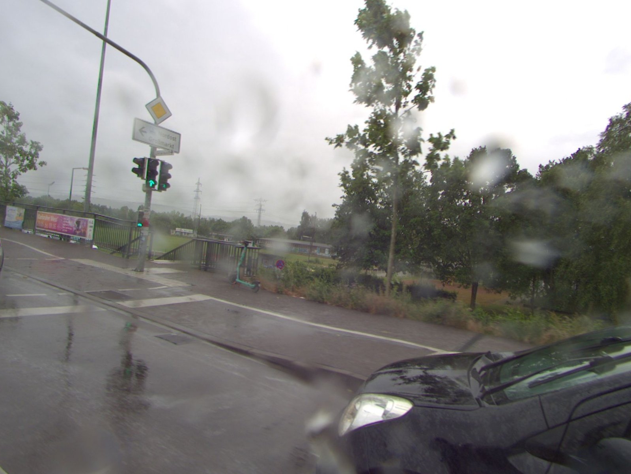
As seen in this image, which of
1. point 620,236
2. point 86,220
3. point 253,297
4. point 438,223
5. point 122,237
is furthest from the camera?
point 438,223

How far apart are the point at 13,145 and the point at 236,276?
19.6 m

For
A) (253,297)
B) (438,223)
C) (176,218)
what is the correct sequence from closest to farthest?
(253,297)
(176,218)
(438,223)

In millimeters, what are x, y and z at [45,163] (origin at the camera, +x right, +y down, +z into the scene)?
(-16076, -4200, 23718)

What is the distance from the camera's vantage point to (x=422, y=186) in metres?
38.2

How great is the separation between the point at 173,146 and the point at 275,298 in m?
5.76

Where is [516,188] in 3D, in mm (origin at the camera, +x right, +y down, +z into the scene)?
(17264, -3977, 33084)

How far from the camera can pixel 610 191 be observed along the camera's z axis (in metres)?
24.8

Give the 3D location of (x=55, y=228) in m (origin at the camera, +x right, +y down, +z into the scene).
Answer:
(-11.27, -0.36, 17.15)

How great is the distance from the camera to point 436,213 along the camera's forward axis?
33.1 m

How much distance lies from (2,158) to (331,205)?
26.4 meters

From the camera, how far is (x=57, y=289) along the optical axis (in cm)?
794

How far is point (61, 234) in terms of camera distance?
55.2 ft

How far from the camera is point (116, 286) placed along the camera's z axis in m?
8.98

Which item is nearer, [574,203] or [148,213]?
[148,213]

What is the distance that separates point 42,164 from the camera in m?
23.4

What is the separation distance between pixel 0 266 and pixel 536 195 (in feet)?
116

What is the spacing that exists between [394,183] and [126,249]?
9866 mm

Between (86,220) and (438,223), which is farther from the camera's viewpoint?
(438,223)

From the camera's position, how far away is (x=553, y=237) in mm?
30545

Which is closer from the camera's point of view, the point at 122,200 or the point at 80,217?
the point at 122,200

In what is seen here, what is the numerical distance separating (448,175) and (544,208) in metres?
29.7

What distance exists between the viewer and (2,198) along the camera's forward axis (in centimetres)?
2224
